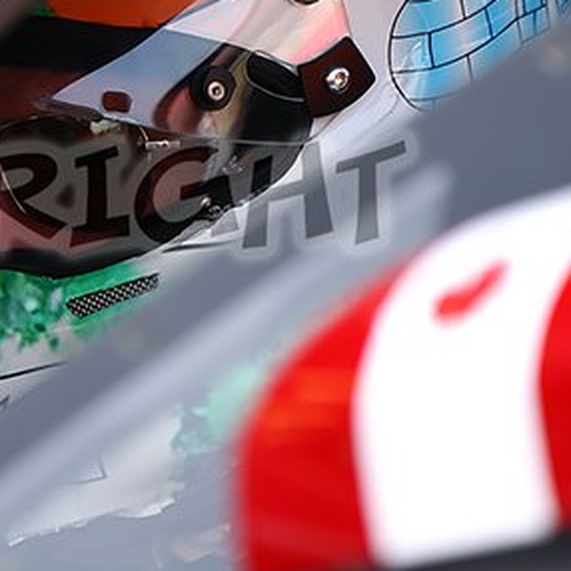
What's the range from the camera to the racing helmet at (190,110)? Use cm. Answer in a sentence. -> The range from the camera to the racing helmet at (190,110) is 66.6 cm.
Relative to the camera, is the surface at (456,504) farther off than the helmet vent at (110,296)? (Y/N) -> N
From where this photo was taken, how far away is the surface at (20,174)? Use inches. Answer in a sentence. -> The range from the camera to the surface at (20,174) is 26.5 in.
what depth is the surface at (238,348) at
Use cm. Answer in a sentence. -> The camera is separated from the surface at (238,348) by 45.4 cm.
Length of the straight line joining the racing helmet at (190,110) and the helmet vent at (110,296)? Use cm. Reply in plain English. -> Straight-line distance, the racing helmet at (190,110) to the helmet vent at (110,296): 7.1 cm.
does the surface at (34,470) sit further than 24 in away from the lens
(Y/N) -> N
